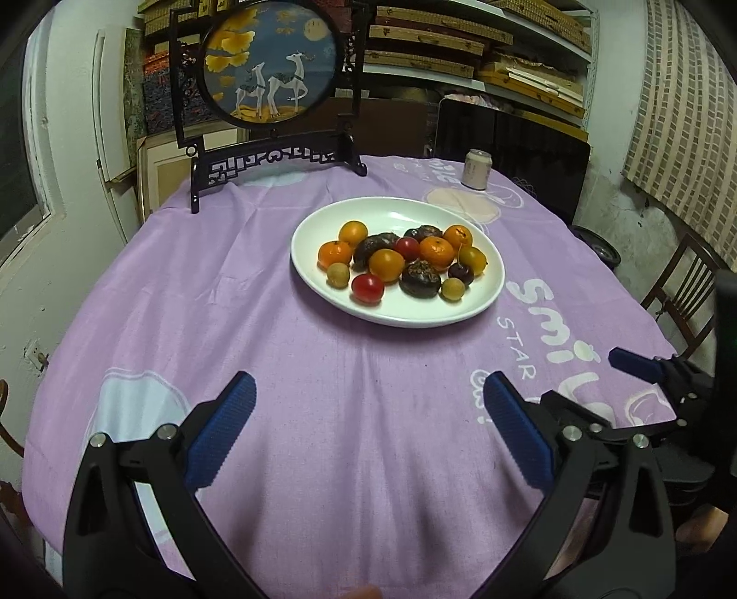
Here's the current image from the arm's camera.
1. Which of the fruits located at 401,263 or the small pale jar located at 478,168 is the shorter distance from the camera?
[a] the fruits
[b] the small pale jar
[a] the fruits
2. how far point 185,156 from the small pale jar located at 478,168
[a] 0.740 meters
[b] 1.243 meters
[b] 1.243 meters
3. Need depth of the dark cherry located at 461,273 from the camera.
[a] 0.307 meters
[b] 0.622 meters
[a] 0.307 meters
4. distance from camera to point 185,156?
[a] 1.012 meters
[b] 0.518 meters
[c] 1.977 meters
[a] 1.012 meters
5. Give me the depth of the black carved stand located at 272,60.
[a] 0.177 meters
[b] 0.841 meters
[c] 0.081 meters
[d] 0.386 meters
[d] 0.386 meters
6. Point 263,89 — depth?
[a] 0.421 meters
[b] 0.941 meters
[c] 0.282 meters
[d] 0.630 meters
[a] 0.421 meters
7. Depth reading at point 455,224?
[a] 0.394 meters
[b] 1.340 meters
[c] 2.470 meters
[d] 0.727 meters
[a] 0.394 meters
